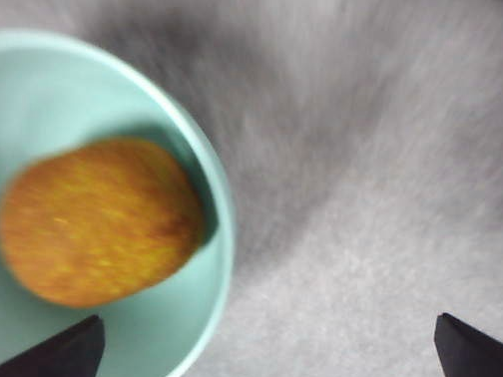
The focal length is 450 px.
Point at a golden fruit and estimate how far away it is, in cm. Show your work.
Position in the image: (97, 220)
Edge pixels: (1, 255), (193, 191)
Apparent size = sqrt((193 - 1)^2 + (255 - 191)^2) = 202 px
Real size: about 6.8 cm
Depth = focal length * real size / apparent size = 450 * 6.8 / 202 = 15.1 cm
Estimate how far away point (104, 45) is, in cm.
17.4
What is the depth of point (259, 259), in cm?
18.3
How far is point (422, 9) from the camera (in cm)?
15.3
